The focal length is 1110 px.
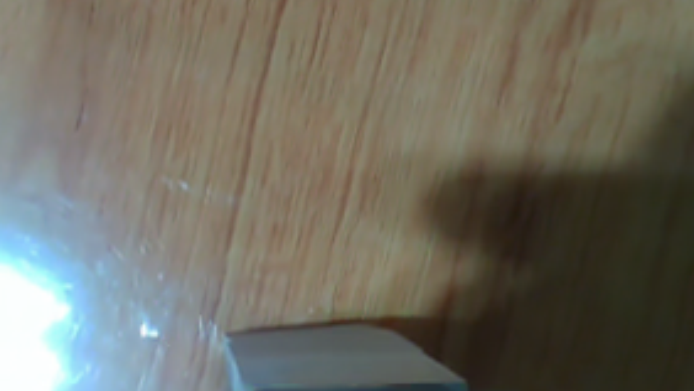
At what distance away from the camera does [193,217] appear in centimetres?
38.7

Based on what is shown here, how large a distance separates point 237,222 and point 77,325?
0.219 ft

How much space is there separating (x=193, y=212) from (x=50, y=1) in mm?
90

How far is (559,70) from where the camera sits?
0.409m

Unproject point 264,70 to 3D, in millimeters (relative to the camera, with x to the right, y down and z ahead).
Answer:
(-29, -44, 394)

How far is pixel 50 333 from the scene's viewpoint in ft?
1.235

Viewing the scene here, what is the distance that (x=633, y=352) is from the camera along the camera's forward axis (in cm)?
40.7

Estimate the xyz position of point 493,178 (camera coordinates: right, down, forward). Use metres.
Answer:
(0.051, -0.006, 0.403)

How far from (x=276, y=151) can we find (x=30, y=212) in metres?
0.089

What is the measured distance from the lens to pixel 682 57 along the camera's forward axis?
1.365 ft

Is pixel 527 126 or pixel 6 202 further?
pixel 527 126

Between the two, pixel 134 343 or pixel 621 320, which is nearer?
pixel 134 343

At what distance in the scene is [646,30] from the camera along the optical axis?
41.5 centimetres

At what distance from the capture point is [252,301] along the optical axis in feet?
1.272

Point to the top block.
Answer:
(335,377)

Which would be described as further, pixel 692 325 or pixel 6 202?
pixel 692 325

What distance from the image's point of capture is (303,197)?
39.3 cm

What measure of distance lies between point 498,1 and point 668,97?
0.068 metres
